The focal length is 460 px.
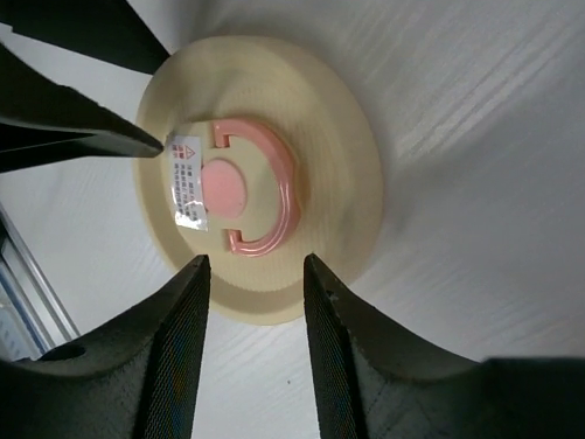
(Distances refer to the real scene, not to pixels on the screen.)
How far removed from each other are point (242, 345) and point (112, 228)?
106 millimetres

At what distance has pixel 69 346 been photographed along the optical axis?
76 mm

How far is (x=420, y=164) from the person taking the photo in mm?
150

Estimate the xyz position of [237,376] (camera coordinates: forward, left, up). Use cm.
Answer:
(23.5, 2.8, -8.0)

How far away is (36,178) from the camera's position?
30.2 cm

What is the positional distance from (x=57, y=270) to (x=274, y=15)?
25.3 cm

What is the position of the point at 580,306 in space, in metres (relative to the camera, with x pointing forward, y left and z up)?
(0.136, -0.083, -0.025)

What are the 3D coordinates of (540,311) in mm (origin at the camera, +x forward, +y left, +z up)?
(143, -75, -28)

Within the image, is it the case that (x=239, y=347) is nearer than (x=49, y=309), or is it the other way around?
(x=239, y=347)

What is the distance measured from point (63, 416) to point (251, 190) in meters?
0.128

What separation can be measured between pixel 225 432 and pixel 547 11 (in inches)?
9.48

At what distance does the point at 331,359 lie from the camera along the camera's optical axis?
90 mm

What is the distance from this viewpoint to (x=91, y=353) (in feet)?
0.232

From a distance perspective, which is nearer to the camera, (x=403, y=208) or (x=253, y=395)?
(x=403, y=208)

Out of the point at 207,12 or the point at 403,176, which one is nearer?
the point at 403,176

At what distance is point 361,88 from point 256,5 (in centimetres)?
5.3

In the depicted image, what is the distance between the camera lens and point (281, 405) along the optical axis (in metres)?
0.221

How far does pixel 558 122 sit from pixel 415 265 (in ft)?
0.206

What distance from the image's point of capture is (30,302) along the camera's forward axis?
0.360 m

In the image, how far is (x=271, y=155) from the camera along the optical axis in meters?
0.159

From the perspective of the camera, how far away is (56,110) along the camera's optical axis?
0.125 m

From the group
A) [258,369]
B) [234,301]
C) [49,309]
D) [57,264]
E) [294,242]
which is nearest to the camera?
[294,242]

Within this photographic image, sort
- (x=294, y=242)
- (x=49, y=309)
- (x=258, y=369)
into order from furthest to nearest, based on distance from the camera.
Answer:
1. (x=49, y=309)
2. (x=258, y=369)
3. (x=294, y=242)
